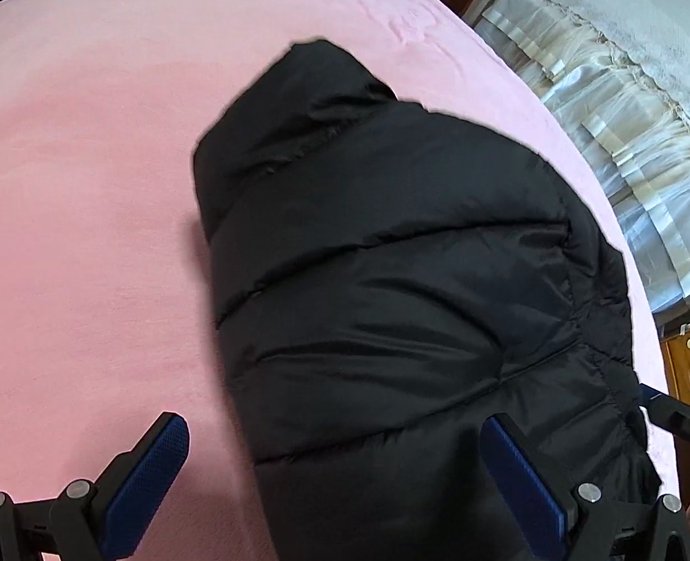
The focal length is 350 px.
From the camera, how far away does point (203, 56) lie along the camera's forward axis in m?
0.287

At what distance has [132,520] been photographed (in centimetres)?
5.8

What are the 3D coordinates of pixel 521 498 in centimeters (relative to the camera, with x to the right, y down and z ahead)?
(4.9, 5.7, 7.2)

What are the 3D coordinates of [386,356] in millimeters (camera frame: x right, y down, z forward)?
(13, 24, 107)

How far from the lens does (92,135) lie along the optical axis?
0.202 meters

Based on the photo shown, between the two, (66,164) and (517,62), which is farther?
(517,62)

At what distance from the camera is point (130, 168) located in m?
0.200

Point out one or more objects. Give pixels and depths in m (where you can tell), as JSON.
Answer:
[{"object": "pink bed cover", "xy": [39, 246]}, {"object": "black puffer jacket", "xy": [389, 302], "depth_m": 0.111}]

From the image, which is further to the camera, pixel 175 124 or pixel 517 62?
pixel 517 62

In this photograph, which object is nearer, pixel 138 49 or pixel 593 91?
pixel 138 49

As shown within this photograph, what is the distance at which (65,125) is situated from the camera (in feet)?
0.648

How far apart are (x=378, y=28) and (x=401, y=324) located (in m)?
0.549

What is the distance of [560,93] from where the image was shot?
3.792ft

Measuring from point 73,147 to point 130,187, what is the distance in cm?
7.5

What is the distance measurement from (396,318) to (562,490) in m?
0.072

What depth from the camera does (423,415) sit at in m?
0.106

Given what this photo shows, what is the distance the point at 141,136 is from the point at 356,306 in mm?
222

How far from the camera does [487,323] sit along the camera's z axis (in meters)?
0.122
